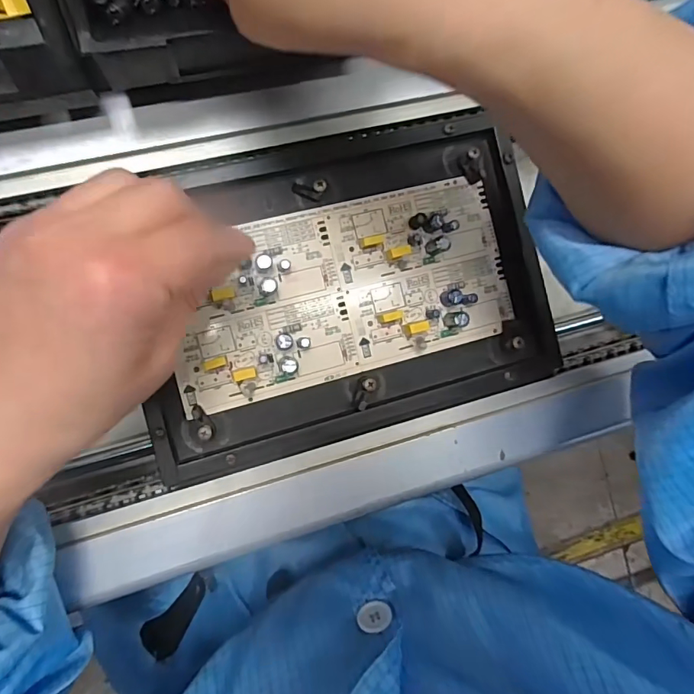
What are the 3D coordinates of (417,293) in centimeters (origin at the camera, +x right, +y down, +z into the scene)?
(4.3, -3.5, 29.3)

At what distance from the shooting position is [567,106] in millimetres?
142

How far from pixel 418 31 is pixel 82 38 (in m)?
0.14

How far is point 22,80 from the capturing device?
189 mm

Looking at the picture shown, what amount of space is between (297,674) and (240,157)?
0.928ft

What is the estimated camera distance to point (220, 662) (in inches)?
10.18

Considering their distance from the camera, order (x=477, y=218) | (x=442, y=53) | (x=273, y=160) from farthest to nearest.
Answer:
(x=477, y=218)
(x=273, y=160)
(x=442, y=53)

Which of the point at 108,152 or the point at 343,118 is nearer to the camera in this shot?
the point at 108,152

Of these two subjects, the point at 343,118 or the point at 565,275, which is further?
the point at 343,118

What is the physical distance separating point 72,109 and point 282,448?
222mm

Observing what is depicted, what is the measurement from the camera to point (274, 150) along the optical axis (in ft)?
0.89

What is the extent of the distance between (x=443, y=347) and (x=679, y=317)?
5.50 inches

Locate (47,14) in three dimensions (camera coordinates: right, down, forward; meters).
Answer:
(-0.128, -0.142, 0.177)

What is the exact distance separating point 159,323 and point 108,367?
2.3 cm

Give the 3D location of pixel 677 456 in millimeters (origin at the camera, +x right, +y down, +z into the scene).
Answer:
(134, 44, 202)

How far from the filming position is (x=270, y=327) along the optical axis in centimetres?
27.1

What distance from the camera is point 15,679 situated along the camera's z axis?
7.61 inches

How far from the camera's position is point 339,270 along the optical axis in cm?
28.0

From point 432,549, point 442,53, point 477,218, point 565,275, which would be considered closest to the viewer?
point 442,53

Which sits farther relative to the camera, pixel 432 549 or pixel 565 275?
pixel 432 549

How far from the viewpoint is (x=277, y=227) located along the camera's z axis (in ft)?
0.88

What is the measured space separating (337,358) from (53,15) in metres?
0.22

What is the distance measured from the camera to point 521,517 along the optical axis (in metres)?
0.53
